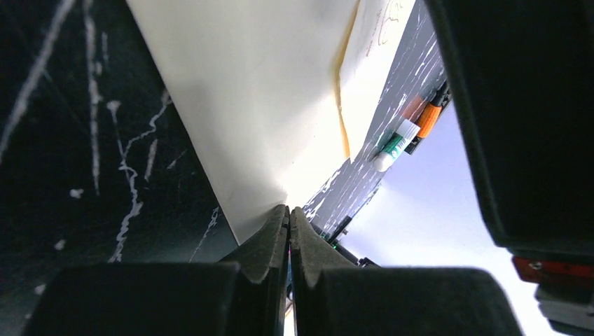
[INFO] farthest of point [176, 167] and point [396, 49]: Point [396, 49].
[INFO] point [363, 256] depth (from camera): 36.4 inches.
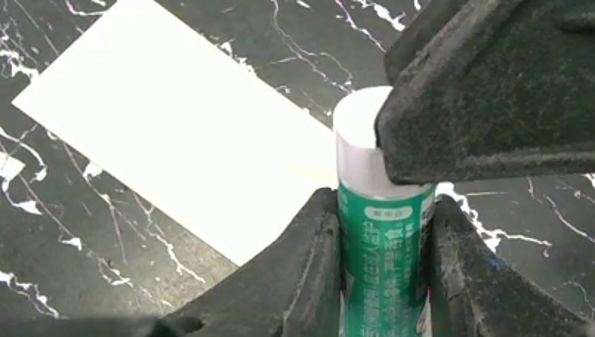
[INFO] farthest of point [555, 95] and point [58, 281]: Point [58, 281].
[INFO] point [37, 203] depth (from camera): 16.1 inches.
